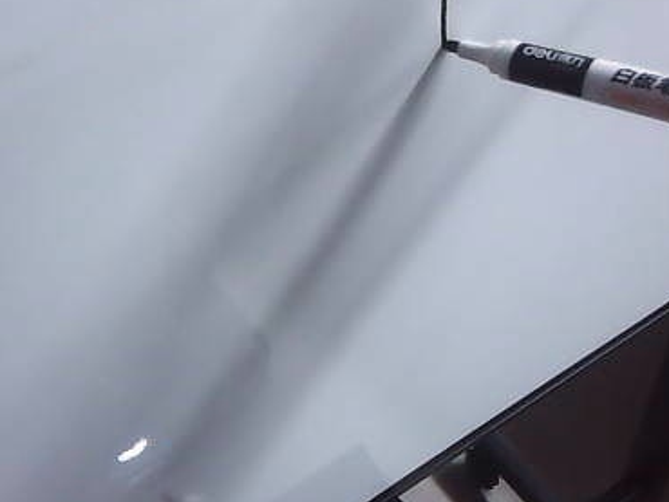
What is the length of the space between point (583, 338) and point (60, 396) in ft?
1.25

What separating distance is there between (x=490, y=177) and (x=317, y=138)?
0.12 meters

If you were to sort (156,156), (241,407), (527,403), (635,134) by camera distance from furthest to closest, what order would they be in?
(527,403) > (635,134) > (241,407) > (156,156)

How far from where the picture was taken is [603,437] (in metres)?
1.36

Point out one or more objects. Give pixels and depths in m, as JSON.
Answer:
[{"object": "whiteboard", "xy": [37, 145], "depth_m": 0.242}, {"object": "marker pen", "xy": [583, 71], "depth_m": 0.287}]

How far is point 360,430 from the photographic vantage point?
46.8 centimetres

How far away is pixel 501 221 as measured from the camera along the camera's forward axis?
428 millimetres

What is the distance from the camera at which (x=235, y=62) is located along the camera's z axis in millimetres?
268

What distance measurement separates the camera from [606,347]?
1.992 feet

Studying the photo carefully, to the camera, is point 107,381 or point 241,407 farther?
point 241,407

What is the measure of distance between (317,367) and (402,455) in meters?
0.14

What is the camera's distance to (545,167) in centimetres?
42.1

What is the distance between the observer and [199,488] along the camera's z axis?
40.4 centimetres

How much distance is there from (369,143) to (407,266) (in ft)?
0.29

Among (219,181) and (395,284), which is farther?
(395,284)

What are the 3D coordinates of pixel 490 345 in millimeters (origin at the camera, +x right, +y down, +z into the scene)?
(94, 57, 503)

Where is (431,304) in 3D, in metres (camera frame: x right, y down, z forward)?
(0.051, 0.028, 0.433)

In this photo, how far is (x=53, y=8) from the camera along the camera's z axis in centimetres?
22.1
